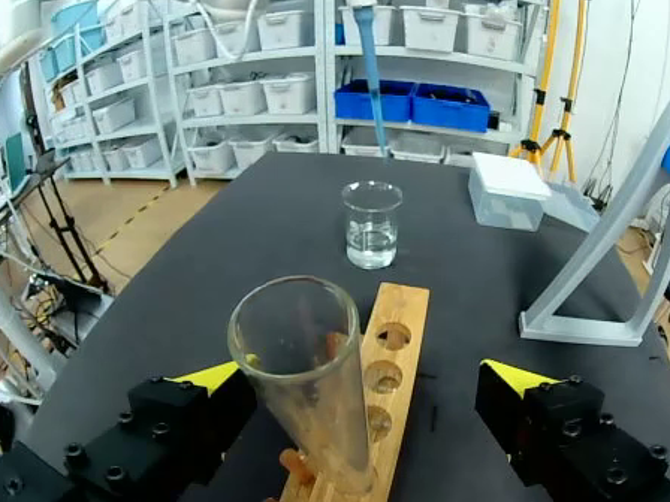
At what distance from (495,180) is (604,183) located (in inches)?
93.50

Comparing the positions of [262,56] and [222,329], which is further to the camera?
[262,56]

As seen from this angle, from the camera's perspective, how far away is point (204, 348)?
0.929ft

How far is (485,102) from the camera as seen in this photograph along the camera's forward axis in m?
1.52

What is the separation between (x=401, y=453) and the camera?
19.6 centimetres

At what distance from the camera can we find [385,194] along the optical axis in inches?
13.49

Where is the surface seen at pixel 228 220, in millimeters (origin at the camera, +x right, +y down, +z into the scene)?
(-165, -47, 464)

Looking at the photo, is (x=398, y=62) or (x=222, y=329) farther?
(x=398, y=62)

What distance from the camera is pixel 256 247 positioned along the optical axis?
1.334 ft

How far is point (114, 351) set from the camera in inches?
10.83

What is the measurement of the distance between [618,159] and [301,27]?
2.46 metres

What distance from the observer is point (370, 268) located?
0.36 meters

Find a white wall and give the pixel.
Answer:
[661,8]

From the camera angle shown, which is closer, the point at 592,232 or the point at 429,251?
the point at 592,232

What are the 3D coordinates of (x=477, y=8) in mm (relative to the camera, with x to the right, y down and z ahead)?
(656, -1199, 1083)

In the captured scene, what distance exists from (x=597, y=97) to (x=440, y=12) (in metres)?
1.39

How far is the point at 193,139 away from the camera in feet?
7.54

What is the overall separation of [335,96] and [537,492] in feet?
5.79
